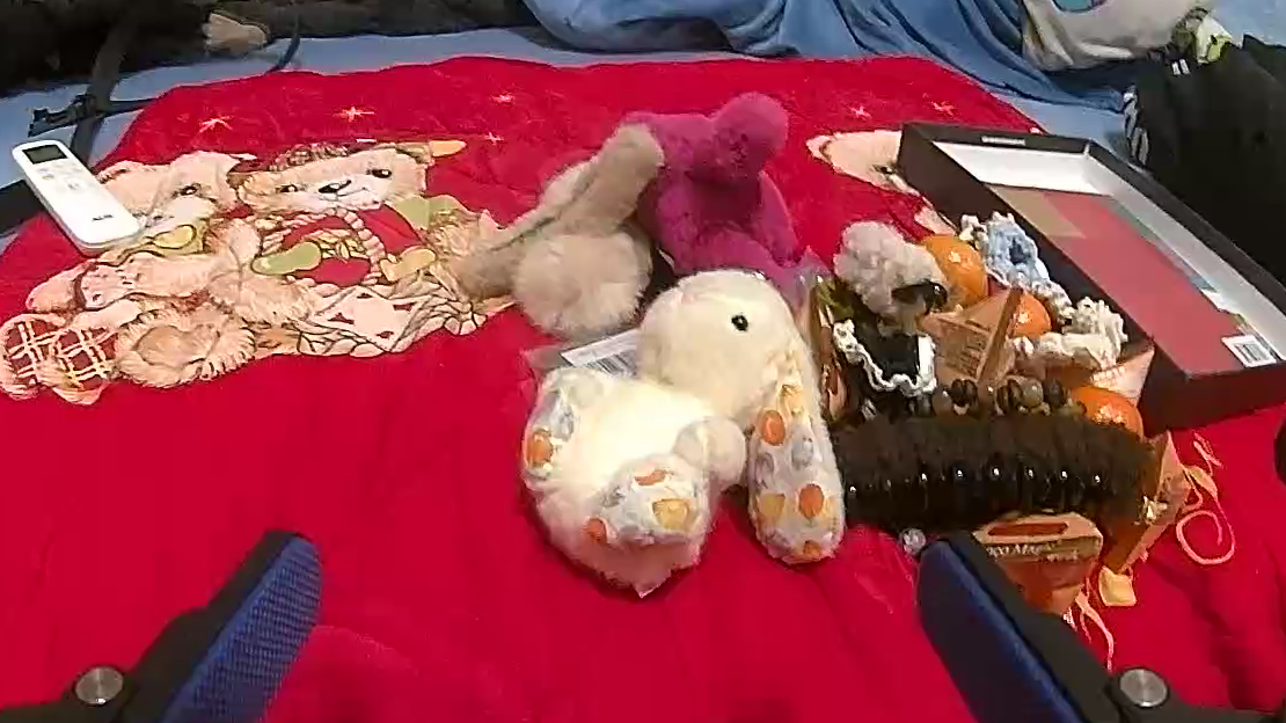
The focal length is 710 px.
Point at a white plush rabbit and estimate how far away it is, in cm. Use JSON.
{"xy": [625, 464], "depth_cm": 19.2}
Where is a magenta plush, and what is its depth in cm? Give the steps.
Pixel: (715, 207)
Opposite edges: (638, 208), (776, 188)
Span in pixels = √((776 − 638)² + (208 − 188)²) = 139 px
Physical span ≈ 6.3 cm
Depth = focal length × physical span / span in pixels = 710 × 6.3 / 139 = 32.2 cm
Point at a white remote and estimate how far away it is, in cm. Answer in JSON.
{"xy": [83, 207], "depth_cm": 36.4}
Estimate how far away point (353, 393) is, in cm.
26.5
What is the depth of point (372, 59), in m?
0.75
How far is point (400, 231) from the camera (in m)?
0.39
